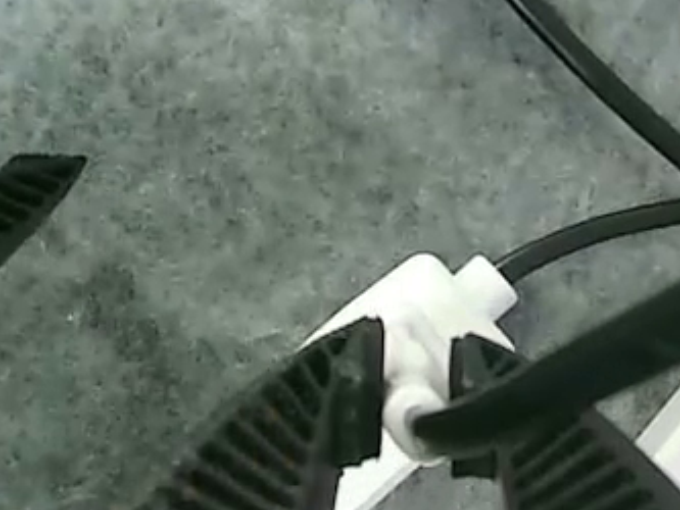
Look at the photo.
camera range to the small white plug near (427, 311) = 0.158 m
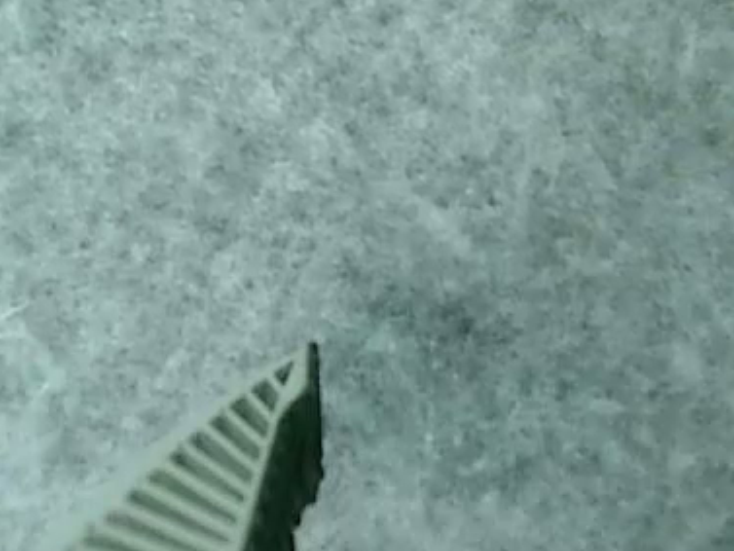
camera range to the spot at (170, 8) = 0.132 m
